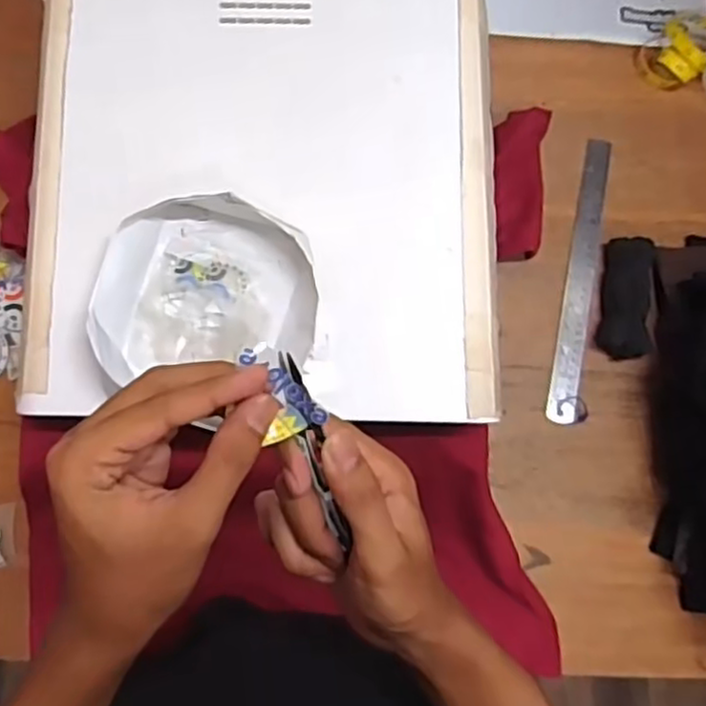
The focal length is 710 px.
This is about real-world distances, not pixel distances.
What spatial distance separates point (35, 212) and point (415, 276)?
1.099 feet

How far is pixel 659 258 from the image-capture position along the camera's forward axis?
0.83 metres

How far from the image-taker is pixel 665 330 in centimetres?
79.0

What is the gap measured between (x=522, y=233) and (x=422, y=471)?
28.8cm

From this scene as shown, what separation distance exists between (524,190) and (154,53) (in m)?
0.42

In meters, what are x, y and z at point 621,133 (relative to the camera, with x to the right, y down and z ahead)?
(0.300, -0.251, 0.864)

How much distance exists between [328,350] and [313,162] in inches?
6.71

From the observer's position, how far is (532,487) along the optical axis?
766 millimetres

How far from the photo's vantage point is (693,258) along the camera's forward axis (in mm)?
823

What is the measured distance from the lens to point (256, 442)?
309mm

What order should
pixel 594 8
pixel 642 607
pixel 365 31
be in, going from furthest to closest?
pixel 594 8, pixel 642 607, pixel 365 31

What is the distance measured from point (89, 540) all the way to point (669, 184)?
0.78 m

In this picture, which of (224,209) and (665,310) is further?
(665,310)

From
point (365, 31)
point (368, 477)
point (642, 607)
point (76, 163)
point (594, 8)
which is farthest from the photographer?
point (594, 8)

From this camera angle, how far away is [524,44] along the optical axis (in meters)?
0.88

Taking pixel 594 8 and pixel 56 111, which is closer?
pixel 56 111

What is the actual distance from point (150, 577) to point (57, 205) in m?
0.41

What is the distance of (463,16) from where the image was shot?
2.183 ft

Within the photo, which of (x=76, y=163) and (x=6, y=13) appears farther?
(x=6, y=13)

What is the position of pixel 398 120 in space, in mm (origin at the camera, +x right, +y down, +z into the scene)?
(38, -207, 643)

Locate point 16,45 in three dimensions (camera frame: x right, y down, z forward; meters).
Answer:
(-0.402, -0.368, 0.796)

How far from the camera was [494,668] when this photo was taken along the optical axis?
37.8 centimetres

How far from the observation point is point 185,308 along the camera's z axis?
0.57m
